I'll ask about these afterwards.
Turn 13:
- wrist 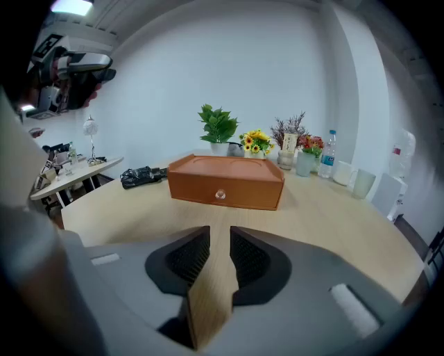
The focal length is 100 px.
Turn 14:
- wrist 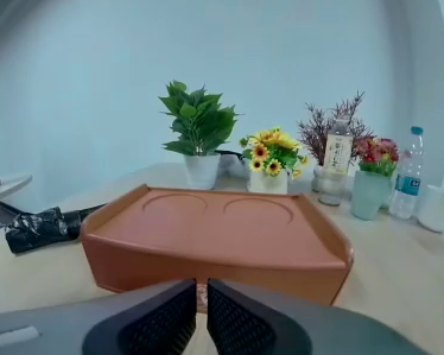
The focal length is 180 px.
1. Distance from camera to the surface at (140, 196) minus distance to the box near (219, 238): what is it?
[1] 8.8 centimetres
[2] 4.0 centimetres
1
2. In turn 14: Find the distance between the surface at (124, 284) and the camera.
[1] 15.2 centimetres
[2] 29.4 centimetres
1
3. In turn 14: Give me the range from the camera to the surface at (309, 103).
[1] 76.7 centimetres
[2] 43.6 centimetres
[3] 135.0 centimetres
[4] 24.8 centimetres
1
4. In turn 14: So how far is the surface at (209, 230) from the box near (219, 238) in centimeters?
1.6 centimetres
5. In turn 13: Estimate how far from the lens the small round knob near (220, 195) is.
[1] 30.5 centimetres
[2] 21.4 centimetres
2
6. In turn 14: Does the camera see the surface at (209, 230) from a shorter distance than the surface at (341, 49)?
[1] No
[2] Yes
2
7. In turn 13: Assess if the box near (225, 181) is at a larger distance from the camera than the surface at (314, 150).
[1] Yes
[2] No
2
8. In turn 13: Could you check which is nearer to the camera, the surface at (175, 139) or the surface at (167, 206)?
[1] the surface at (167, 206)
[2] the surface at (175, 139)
1
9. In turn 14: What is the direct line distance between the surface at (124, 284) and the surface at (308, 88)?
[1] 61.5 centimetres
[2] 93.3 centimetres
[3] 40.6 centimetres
2
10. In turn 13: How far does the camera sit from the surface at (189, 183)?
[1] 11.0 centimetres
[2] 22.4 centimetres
2
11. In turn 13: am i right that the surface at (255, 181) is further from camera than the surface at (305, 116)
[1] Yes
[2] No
2
